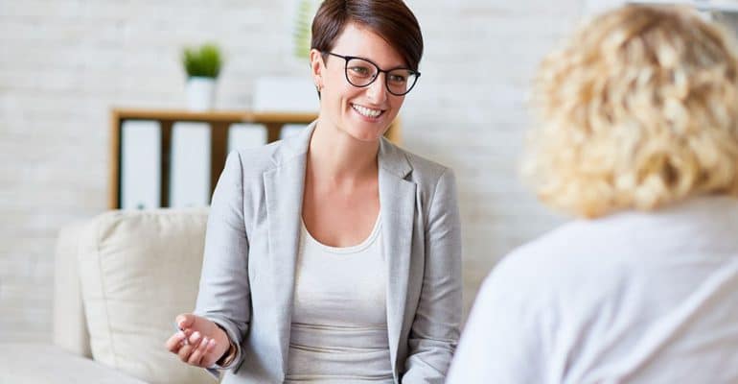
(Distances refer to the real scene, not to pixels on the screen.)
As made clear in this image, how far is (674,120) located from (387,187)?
1.58 m

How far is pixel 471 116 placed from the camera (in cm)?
608

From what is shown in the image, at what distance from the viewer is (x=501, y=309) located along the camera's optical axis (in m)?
1.60

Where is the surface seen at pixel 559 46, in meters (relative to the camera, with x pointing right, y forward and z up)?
(0.19, 1.70, 0.15)

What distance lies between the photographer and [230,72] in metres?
5.91

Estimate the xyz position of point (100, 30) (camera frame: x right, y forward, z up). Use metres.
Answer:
(-0.93, 5.81, 0.56)

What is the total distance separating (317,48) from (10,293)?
2957mm

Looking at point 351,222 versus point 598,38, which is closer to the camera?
point 598,38

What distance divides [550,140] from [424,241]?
1.45m

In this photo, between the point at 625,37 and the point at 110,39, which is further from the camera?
the point at 110,39

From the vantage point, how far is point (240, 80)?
5923 mm

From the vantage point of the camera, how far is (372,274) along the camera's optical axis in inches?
120

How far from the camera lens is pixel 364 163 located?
10.6 ft

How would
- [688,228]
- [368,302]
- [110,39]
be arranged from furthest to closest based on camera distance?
1. [110,39]
2. [368,302]
3. [688,228]

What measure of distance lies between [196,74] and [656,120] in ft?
13.2

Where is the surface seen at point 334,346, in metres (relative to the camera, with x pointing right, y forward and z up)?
(-0.06, 3.03, -0.28)

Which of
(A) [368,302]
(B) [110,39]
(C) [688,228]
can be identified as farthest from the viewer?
(B) [110,39]

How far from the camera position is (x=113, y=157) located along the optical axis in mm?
5292

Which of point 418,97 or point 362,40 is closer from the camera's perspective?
point 362,40

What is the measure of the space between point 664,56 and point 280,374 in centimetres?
153

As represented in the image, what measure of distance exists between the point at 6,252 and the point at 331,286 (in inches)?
120

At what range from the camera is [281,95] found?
5.60m

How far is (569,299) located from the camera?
1556mm
